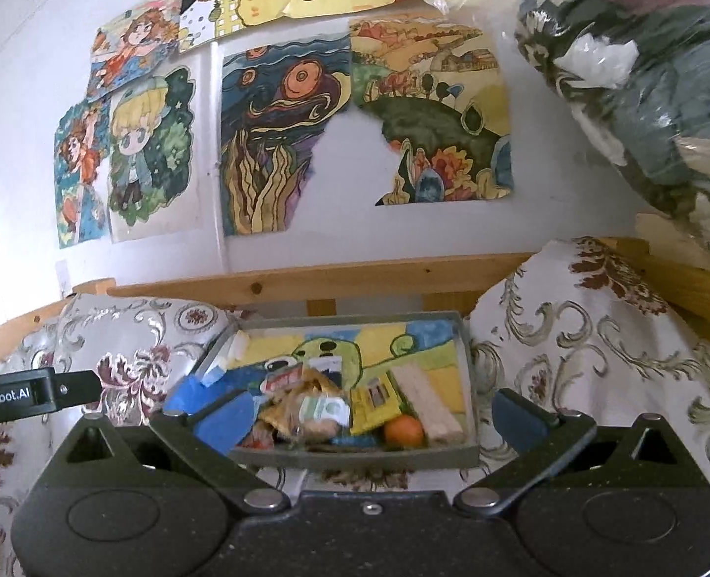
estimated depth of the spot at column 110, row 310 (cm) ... 50.9
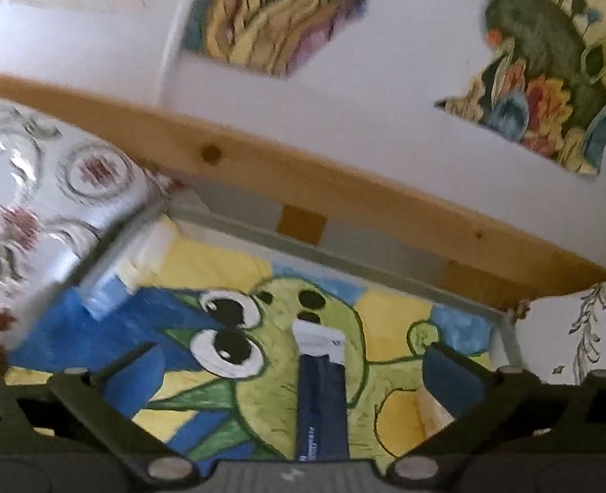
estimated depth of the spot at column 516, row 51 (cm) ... 39.8
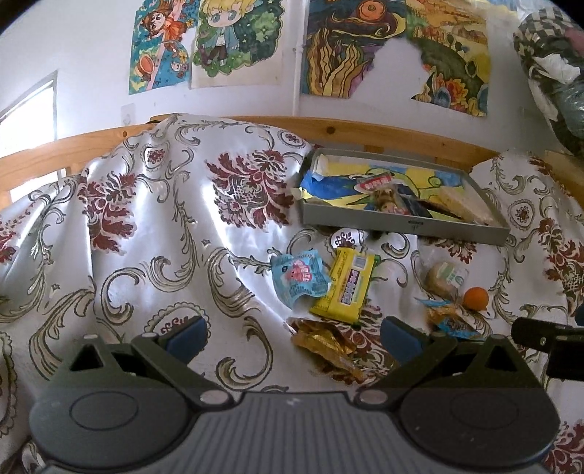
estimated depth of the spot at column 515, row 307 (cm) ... 27.8
